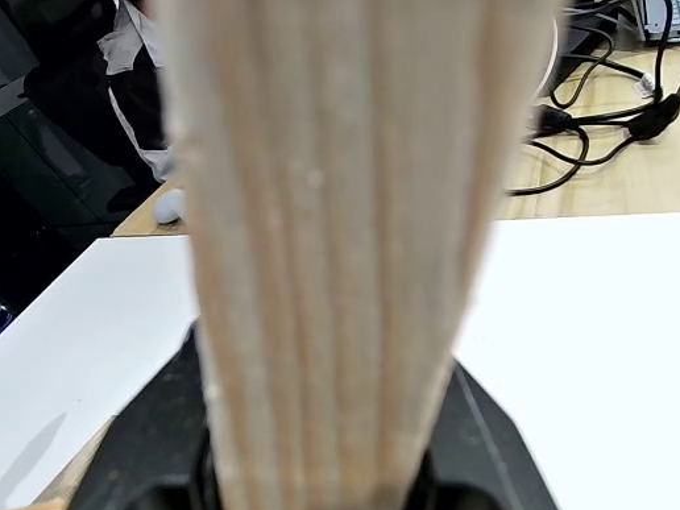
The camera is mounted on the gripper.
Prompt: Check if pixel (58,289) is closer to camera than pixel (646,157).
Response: No.

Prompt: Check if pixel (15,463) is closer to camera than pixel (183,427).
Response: No.

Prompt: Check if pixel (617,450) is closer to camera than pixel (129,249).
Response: Yes.

